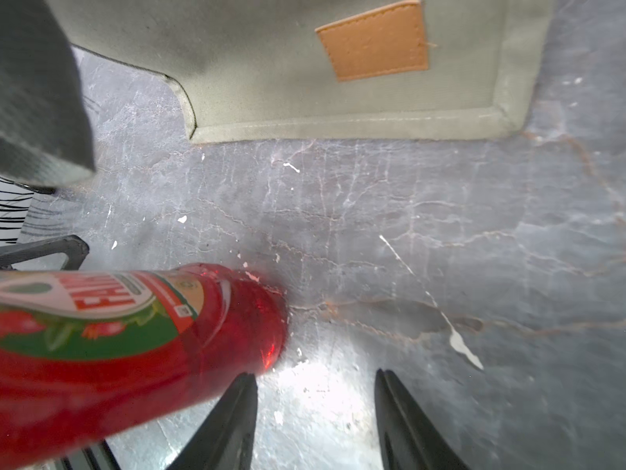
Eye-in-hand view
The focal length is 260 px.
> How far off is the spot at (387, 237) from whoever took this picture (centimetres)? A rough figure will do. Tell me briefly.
Approximately 14 cm.
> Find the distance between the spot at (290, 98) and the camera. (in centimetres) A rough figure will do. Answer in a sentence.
The depth is 17 cm.
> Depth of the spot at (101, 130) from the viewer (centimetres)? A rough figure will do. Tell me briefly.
37 cm or so.
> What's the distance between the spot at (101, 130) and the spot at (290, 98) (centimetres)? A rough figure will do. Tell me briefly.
Roughly 35 cm in a straight line.
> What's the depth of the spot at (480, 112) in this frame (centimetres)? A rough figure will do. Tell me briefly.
Close to 12 cm.
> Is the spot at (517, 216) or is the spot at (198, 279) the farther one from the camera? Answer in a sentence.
The spot at (198, 279) sits farther back.
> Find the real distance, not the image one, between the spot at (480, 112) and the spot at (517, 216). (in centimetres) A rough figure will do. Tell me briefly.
roughly 5 cm
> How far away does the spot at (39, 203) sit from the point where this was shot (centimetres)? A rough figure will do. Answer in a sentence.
That's 46 cm.
